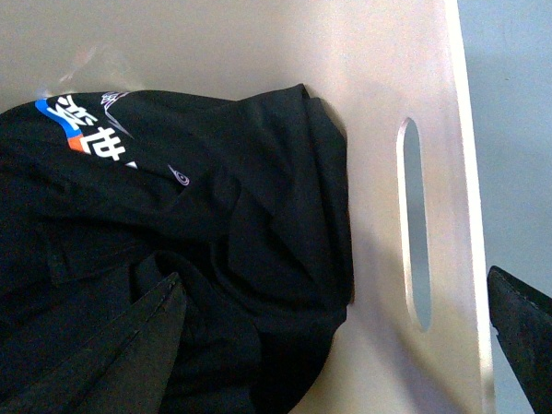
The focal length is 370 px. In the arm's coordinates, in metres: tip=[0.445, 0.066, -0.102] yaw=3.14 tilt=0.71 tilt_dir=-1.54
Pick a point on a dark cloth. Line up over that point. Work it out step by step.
Dark cloth: pixel (132, 188)
Where the gripper would land: (312, 273)
Error right in the image ≈ -0.130 m
Error up in the image ≈ 0.058 m
Image right, in the arm's axes = (cos(yaw), sin(yaw)) = (cos(3.14), sin(3.14)) = (-1.000, 0.002)
Image up, in the arm's axes = (-sin(yaw), cos(yaw)) = (-0.002, -1.000)
Move = error right × image right + error up × image up = -0.130 × (-1.000, 0.002) + 0.058 × (-0.002, -1.000) = (0.130, -0.058) m
New position = tip + move = (0.445, 0.066) + (0.130, -0.058) = (0.575, 0.008) m
Length of the move = √(0.130² + (-0.058)²) = 0.142 m
Lined up already (within 0.02 m)? 0.142 ≥ 0.02, so no
